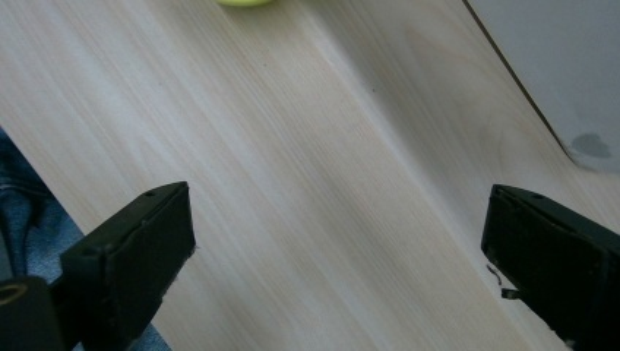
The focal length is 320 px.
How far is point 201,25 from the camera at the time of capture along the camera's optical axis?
195 mm

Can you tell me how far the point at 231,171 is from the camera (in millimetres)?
198

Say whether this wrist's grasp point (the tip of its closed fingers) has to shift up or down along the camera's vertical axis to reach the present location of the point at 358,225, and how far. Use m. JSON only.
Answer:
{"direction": "down", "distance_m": 0.026}

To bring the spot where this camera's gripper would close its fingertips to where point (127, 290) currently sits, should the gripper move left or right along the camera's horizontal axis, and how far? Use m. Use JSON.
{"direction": "left", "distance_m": 0.046}

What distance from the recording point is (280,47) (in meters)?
0.197

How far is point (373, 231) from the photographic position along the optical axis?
7.93 inches

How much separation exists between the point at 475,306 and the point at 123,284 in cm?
21.3

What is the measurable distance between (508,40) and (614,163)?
100 millimetres

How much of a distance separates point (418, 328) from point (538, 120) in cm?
15.3

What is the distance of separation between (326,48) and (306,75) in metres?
0.021

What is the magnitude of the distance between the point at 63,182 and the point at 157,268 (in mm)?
171

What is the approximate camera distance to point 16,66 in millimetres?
195

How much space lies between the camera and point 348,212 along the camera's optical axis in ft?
0.658

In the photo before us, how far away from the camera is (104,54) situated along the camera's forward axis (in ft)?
0.640

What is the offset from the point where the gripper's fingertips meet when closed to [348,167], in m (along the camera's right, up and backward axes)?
(0.016, 0.011, -0.087)

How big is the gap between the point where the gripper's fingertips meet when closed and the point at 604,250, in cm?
7.1

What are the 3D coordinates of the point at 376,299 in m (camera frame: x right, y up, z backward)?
(0.043, -0.079, -0.203)

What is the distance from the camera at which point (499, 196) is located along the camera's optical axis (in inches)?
3.38

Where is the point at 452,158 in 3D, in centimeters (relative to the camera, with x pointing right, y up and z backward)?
(9.1, 1.0, -20.1)

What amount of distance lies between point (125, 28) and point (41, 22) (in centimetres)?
5.0

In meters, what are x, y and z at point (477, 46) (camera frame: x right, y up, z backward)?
(0.105, 0.081, -0.198)

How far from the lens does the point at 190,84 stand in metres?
0.196
